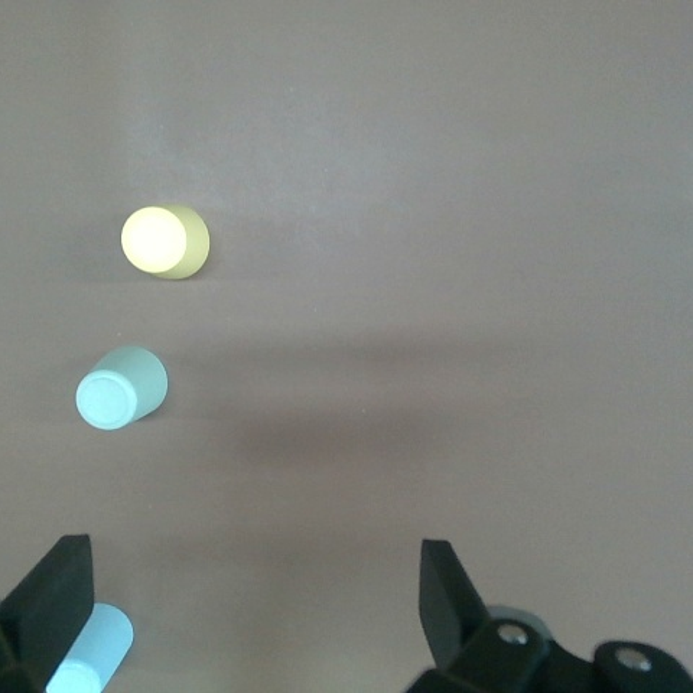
Q: Is the mint cup at column 126, row 386 left or right of the robot hand?
(A) right
(B) left
A: (B) left
Q: how much further forward from the gripper tips to the mint cup at column 126, row 386
(A) 21.5 centimetres
(B) 33.9 centimetres
A: (B) 33.9 centimetres
